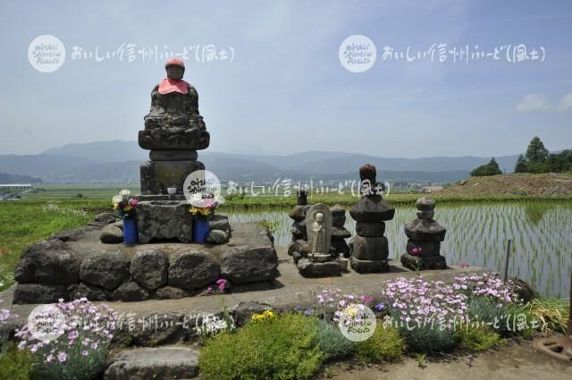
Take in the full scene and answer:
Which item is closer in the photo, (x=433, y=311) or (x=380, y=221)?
(x=433, y=311)

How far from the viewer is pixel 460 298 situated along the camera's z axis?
5938mm

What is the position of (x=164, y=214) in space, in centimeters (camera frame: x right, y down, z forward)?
(-266, 53, 750)

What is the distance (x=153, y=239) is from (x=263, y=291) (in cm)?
277

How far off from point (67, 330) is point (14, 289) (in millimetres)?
2713

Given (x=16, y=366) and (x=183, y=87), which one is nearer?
(x=16, y=366)

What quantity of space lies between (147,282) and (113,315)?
3.64 feet

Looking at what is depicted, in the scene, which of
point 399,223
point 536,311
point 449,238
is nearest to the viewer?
point 536,311

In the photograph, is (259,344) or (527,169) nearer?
(259,344)

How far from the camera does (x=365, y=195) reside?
8484mm

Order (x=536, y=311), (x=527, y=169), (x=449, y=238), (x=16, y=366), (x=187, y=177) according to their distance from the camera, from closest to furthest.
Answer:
(x=16, y=366)
(x=536, y=311)
(x=187, y=177)
(x=449, y=238)
(x=527, y=169)

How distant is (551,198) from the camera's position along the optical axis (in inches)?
1085

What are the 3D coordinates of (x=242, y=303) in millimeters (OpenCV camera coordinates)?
(-716, 1876, 5684)

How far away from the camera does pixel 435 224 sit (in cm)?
859

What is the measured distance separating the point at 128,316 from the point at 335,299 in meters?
3.36

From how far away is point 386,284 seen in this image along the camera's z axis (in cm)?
661

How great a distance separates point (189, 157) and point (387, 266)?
18.3 ft

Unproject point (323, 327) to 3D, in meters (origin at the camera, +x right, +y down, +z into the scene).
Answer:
(0.56, 2.10, 5.23)

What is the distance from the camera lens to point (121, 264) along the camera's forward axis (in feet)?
20.5

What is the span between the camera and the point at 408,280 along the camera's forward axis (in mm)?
6961

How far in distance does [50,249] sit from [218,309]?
3279 mm

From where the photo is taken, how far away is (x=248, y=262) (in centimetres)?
656

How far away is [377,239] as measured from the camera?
834 cm
